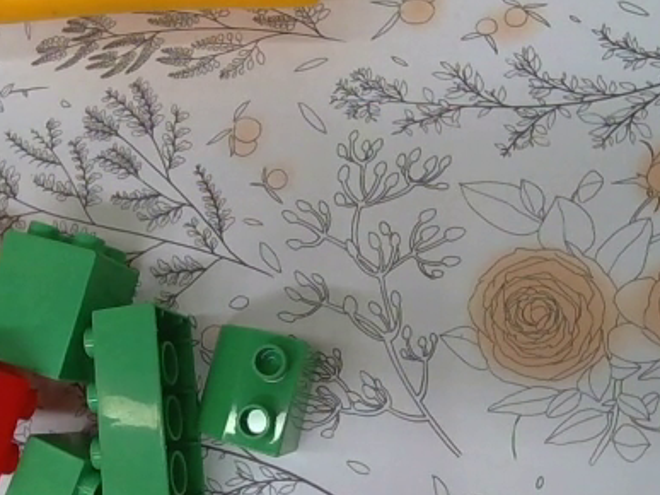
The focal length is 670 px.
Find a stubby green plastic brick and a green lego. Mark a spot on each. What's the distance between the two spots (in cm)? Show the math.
Stubby green plastic brick: at (53, 277), depth ≈ 19.2 cm
Green lego: at (149, 456), depth ≈ 17.8 cm
Offset across the image ≈ 5.7 cm
Depth offset = 19.2 − 17.8 = 1.4 cm
Total distance = √(offset across the image² + depth offset²) = √(5.7² + 1.4²) = 5.9 cm
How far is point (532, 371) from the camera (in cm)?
18.9
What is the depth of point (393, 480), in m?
0.19
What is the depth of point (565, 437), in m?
0.18
